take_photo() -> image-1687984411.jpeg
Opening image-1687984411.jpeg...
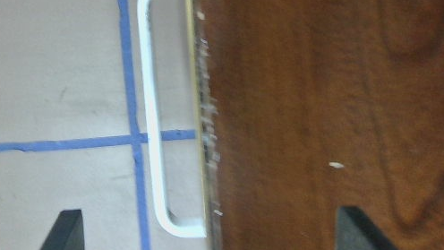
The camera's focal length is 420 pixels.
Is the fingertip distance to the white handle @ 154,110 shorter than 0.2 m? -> no
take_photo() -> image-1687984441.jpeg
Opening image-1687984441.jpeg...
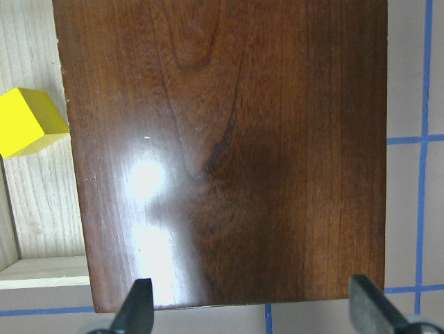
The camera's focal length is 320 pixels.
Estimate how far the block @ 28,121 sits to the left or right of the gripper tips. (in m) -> left by 0.20
